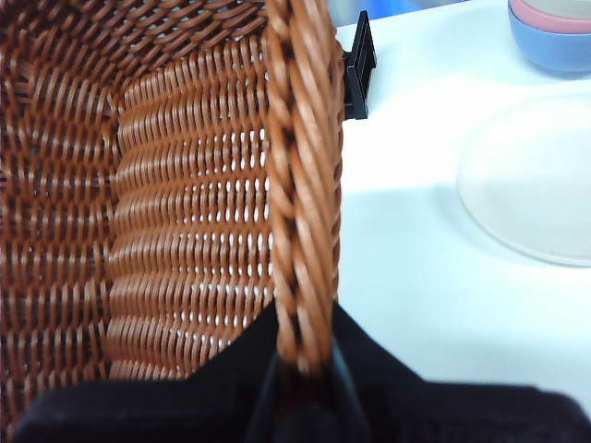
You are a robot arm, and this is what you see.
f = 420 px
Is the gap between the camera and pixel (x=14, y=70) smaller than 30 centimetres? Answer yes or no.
Yes
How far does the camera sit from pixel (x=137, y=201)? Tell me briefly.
The depth is 23.9 centimetres.
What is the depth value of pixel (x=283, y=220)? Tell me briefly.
It's roughly 9.8 centimetres from the lens.
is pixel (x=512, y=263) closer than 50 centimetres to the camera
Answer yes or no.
Yes
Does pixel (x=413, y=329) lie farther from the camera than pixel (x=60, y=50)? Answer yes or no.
Yes
